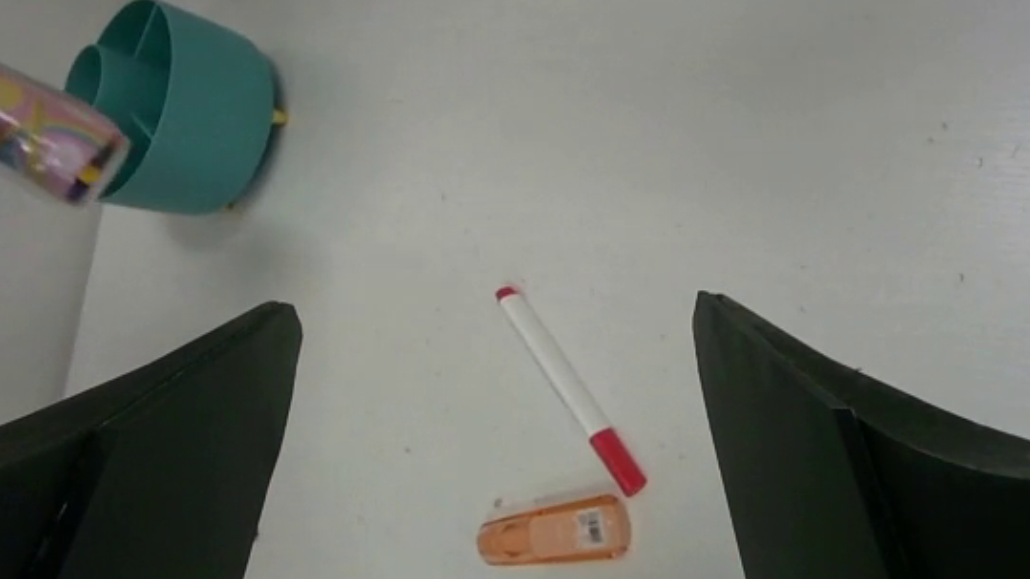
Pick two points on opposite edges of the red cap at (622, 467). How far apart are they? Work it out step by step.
Actual size ≈ 3.0 cm
Edge pixels: (599, 433), (638, 489)
Apparent size = √((638 − 599)² + (489 − 433)²) = 68 px
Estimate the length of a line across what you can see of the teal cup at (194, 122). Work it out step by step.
Actual size ≈ 14.5 cm
Edge pixels: (66, 79), (266, 146)
Apparent size = √((266 − 66)² + (146 − 79)²) = 211 px
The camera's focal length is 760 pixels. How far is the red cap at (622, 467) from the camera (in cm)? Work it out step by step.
Depth = focal length × actual size ÷ apparent size = 760 × 3.0 ÷ 68 = 33.5 cm
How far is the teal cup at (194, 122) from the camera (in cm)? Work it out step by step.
Depth = focal length × actual size ÷ apparent size = 760 × 14.5 ÷ 211 = 52.2 cm
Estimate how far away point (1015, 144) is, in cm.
27.6
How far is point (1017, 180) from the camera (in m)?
0.273
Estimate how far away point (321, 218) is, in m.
0.515
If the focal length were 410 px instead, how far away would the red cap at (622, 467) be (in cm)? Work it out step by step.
Depth = focal length × actual size ÷ apparent size = 410 × 3.0 ÷ 68 = 18.1 cm
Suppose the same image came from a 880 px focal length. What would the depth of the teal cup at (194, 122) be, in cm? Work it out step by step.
Depth = focal length × actual size ÷ apparent size = 880 × 14.5 ÷ 211 = 60.5 cm
